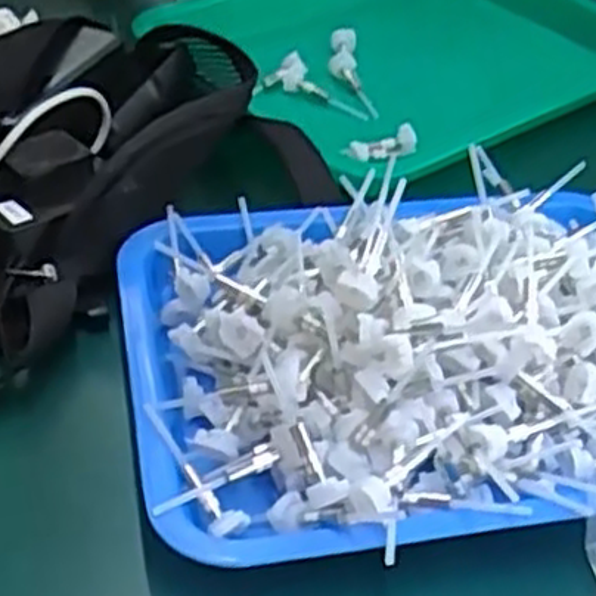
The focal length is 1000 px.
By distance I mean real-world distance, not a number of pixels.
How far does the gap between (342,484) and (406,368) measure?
5.3cm

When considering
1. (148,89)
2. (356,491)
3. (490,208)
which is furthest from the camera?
(148,89)

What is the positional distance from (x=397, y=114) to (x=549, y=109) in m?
0.105

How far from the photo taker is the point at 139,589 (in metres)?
0.396

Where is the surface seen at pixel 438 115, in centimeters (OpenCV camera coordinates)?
(9.6, -12.4, 68.3)

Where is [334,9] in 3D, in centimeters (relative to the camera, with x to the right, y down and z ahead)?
(2.8, -22.3, 78.5)

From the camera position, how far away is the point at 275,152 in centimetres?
59.3

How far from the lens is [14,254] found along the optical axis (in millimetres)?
497

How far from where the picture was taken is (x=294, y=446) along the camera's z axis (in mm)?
406

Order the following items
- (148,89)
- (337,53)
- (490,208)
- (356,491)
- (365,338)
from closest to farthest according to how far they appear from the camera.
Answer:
(356,491)
(365,338)
(490,208)
(148,89)
(337,53)

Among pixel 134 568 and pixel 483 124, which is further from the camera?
pixel 483 124

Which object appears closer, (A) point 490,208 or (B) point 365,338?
(B) point 365,338

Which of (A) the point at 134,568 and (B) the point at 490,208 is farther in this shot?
(B) the point at 490,208

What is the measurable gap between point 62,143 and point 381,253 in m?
0.205

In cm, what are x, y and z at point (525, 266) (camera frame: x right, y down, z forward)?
(10.4, -1.4, 45.4)

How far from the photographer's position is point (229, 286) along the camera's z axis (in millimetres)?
460

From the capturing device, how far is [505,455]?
1.350 feet

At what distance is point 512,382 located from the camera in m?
0.433

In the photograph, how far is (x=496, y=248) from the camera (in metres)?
0.459

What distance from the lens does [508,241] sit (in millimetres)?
462

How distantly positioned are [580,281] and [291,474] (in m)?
0.164

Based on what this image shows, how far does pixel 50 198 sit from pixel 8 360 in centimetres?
9.3

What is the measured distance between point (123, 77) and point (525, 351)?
0.315 metres
